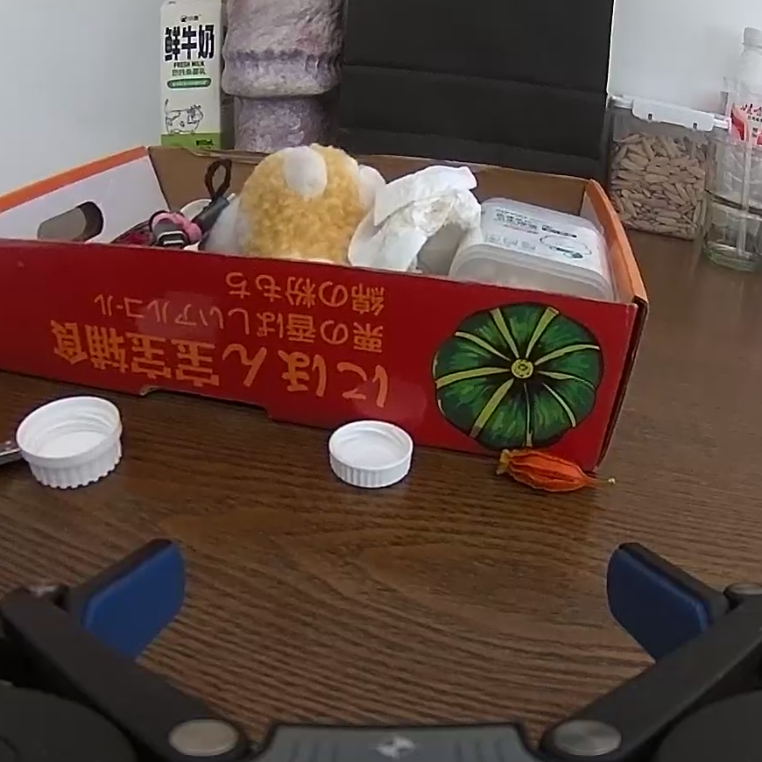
The distance from the camera to the yellow plush toy is 9.9 inches.
The Euclidean distance from the yellow plush toy @ (301,204) to the red cardboard box @ (472,366) measures 3.7 inches.
The breadth of the white tissue @ (428,208) is about 1.7 inches.
The red cardboard box appears at a camera distance of 9.0 inches.
The straight-line distance between the white tissue @ (428,208) and the white ribbed plastic lid @ (370,454) is 3.7 inches.
